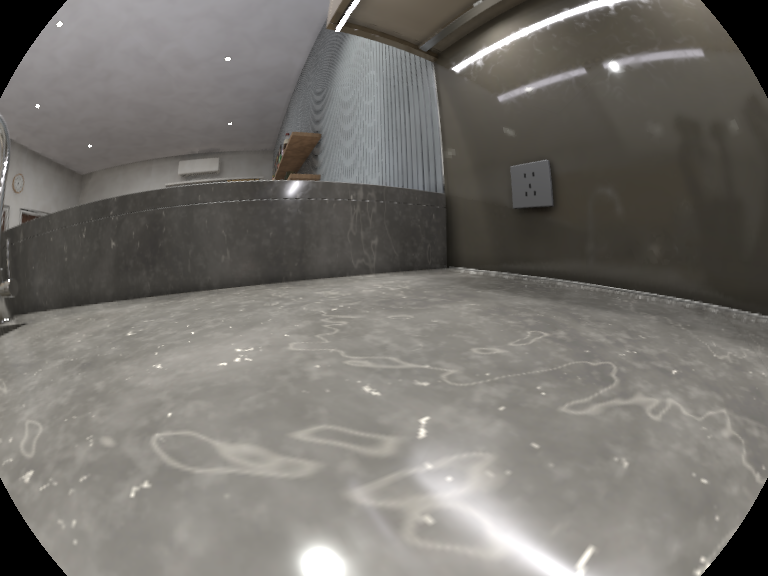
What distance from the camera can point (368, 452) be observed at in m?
0.07

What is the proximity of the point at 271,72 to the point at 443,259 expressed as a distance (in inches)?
126.23

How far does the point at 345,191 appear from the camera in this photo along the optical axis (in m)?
0.48

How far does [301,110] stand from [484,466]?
112.00 inches

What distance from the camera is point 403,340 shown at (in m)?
0.16

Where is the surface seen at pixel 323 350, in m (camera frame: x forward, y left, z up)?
(0.145, 0.035, -0.036)

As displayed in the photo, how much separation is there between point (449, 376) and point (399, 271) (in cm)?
45.9

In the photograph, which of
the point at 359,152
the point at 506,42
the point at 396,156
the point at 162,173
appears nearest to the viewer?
the point at 506,42

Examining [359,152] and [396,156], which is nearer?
[396,156]

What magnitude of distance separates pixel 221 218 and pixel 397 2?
1.989ft

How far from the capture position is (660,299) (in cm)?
21.0

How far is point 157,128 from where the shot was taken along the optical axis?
7.810ft

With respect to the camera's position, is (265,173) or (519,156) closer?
(519,156)

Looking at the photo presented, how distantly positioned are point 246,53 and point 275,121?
180.0 centimetres

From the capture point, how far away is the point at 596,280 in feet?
1.04

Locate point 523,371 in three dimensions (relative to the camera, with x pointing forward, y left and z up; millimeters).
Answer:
(108, -67, -40)

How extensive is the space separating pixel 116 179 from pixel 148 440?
21.587ft

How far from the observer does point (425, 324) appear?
190 millimetres

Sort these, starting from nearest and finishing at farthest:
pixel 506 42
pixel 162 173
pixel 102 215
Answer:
pixel 102 215, pixel 506 42, pixel 162 173

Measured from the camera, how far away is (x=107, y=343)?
0.12 m

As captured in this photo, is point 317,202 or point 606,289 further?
point 317,202

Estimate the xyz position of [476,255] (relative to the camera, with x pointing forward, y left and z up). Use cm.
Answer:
(54.9, -20.7, 7.3)

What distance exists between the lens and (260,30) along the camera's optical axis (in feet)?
4.38
